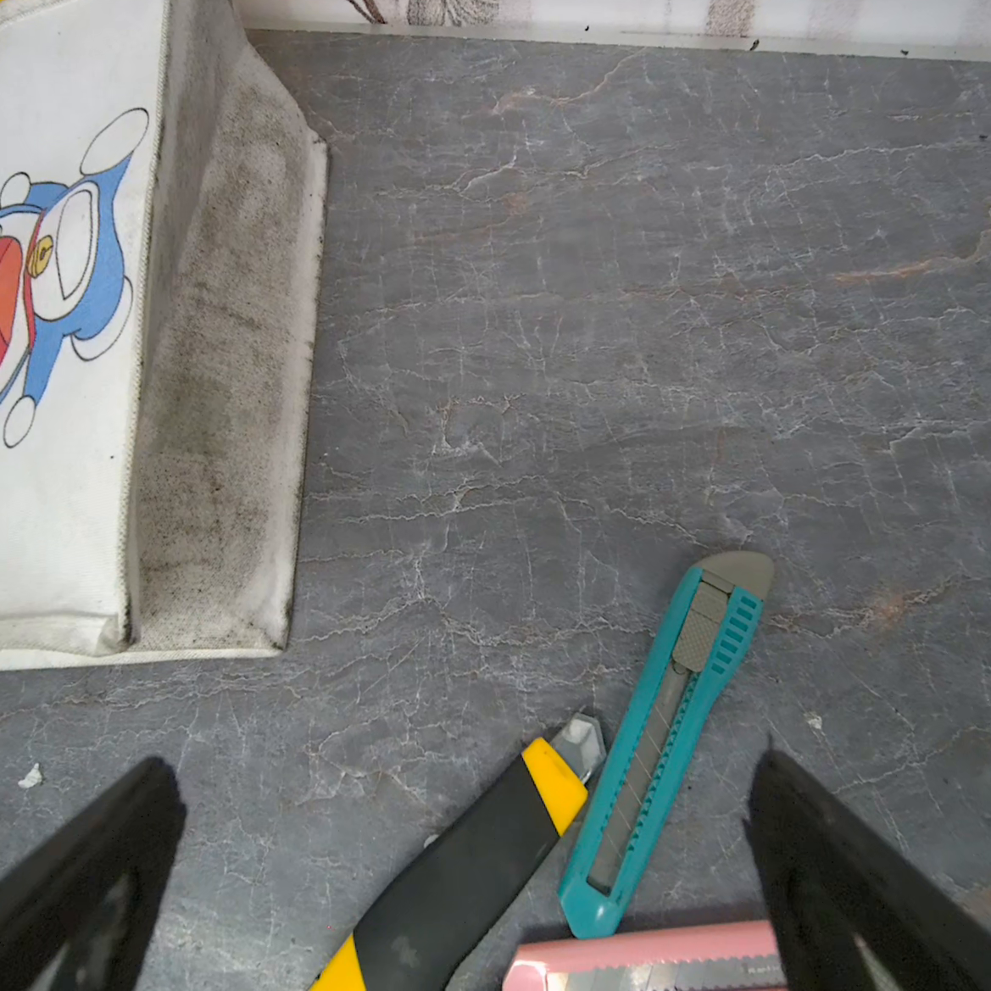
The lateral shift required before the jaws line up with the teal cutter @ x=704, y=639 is 10.4 centimeters right.
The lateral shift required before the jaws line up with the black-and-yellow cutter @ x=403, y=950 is 1.9 centimeters left.
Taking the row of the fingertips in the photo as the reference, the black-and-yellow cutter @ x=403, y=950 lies below it.
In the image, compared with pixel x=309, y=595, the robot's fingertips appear lower.
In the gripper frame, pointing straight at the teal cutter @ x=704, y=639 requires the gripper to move down.
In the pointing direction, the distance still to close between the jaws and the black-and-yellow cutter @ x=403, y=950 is 5.3 centimeters.
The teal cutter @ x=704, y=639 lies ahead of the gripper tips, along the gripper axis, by 12.4 centimeters.
